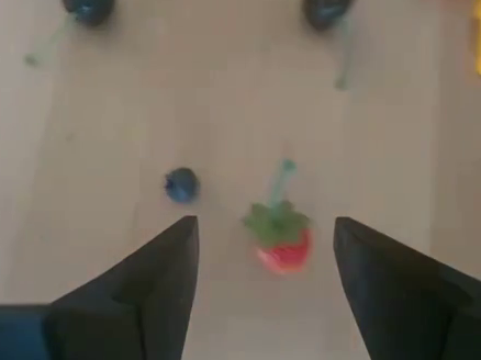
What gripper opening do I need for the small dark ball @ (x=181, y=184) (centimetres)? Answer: Around 1.5cm across.
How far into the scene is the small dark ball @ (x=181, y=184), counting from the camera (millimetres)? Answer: 159mm.
